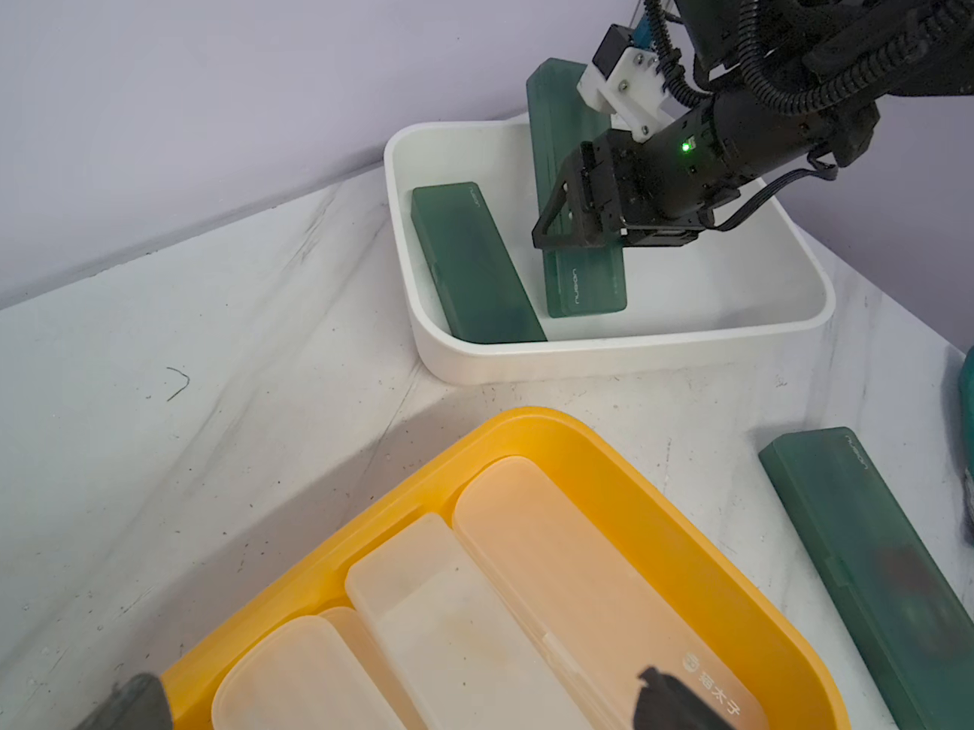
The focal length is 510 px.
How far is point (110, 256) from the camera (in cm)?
47.2
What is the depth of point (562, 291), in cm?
43.7
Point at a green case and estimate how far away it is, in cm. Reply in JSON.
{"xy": [947, 691], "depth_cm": 31.7}
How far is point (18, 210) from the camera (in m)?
0.407
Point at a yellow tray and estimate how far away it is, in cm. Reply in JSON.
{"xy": [702, 584], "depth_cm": 30.5}
